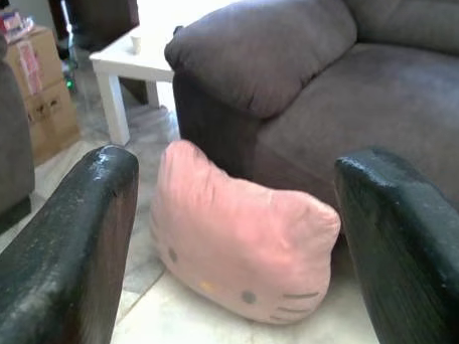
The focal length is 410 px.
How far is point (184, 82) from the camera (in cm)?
82.6
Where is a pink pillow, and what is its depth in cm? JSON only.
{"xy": [241, 235], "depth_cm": 76.0}
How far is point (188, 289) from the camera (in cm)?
93.8
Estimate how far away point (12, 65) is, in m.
1.135
